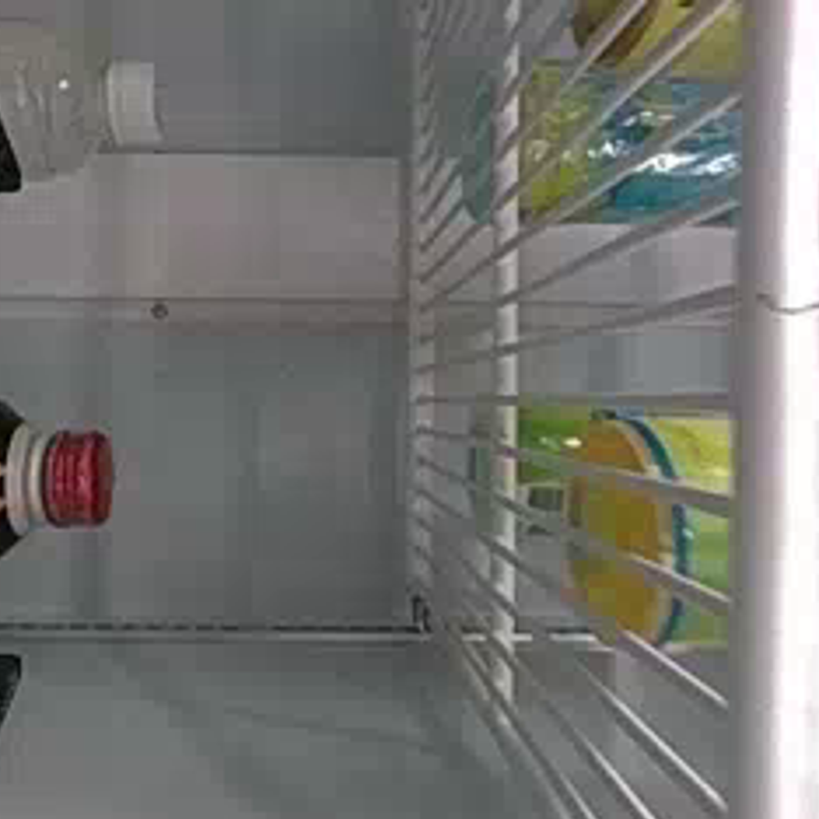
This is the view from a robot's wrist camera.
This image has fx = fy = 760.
Input: how wide would u say the red cap is
Use m.
Output: 0.027 m.
